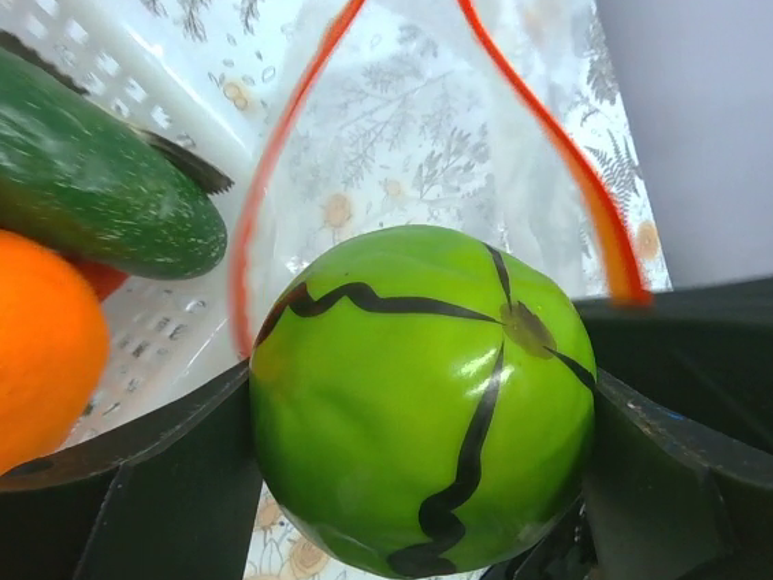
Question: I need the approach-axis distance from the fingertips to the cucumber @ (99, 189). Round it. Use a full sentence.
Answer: The cucumber @ (99, 189) lies ahead of the gripper tips, along the gripper axis, by 0.04 meters.

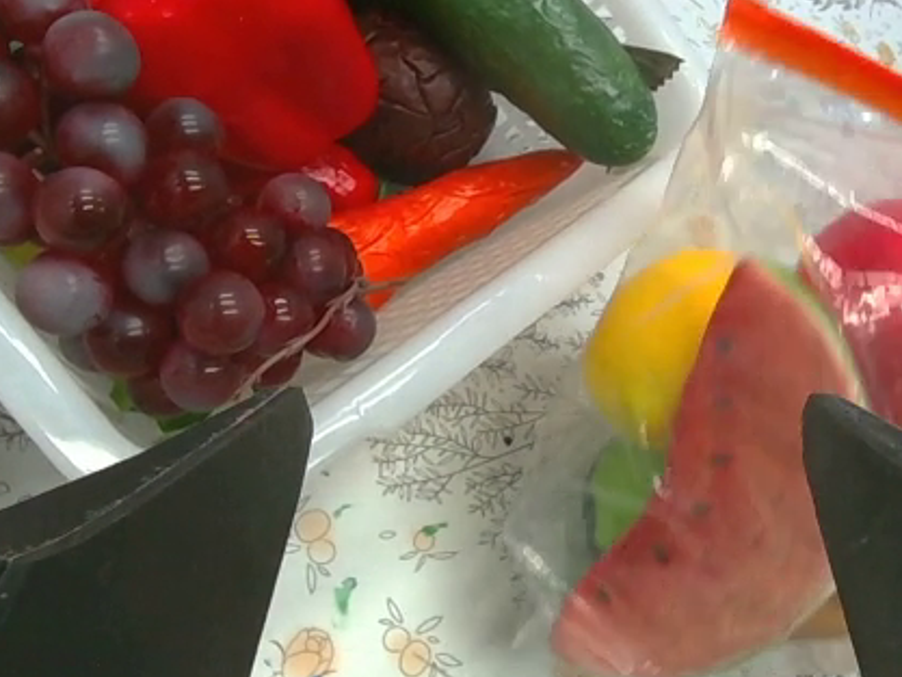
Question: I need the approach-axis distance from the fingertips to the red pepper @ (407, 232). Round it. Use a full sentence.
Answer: The red pepper @ (407, 232) lies ahead of the gripper tips, along the gripper axis, by 0.14 meters.

